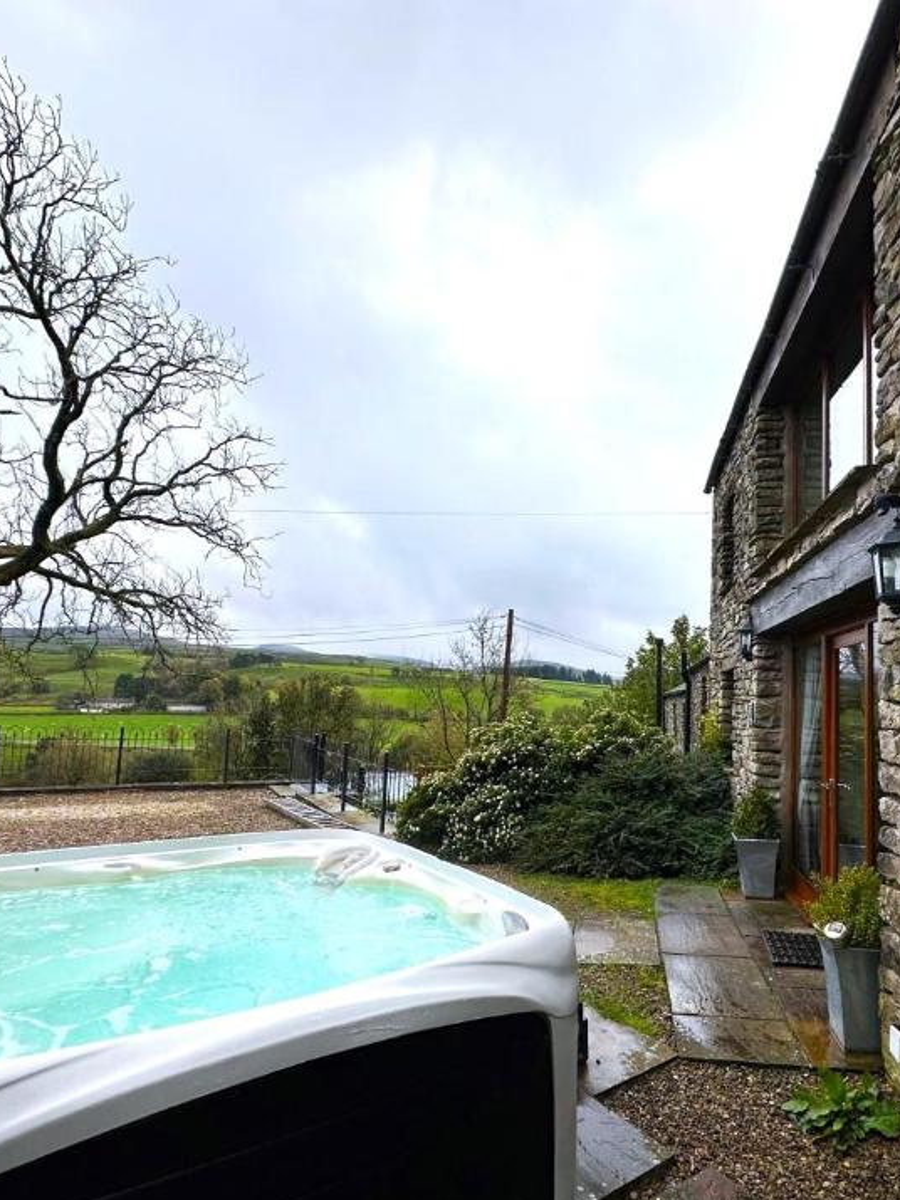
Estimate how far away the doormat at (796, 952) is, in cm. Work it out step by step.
Endpoints: (766, 947), (820, 950)
Real size ~ 33.9 cm
Size in the image = sqrt((820 - 766)**2 + (950 - 947)**2) = 54 px
Focal length ~ 700 px
Depth = focal length * real size / size in the image = 700 * 33.9 / 54 = 439.4 cm
